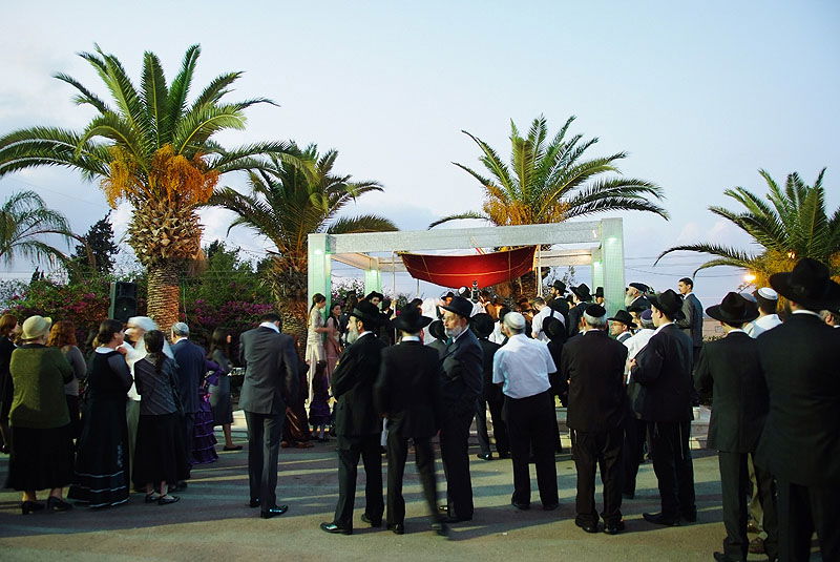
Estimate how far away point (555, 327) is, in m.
7.025
